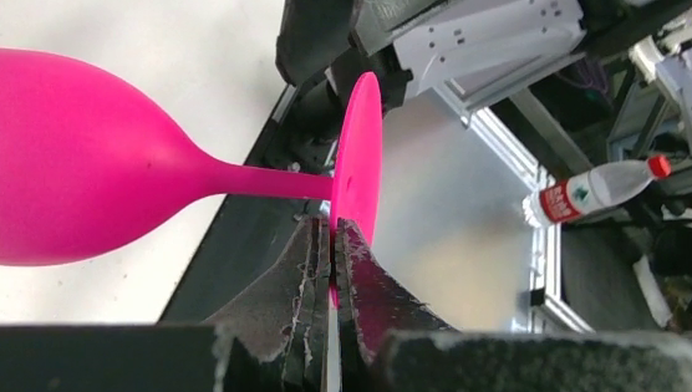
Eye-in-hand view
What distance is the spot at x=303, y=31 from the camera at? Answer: Approximately 25.6 cm.
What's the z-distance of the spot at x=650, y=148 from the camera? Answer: The camera is 258.3 cm from the spot at x=650, y=148.
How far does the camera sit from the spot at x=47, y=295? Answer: About 39.4 cm from the camera.
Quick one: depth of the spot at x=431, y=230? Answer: Looks like 74.0 cm.
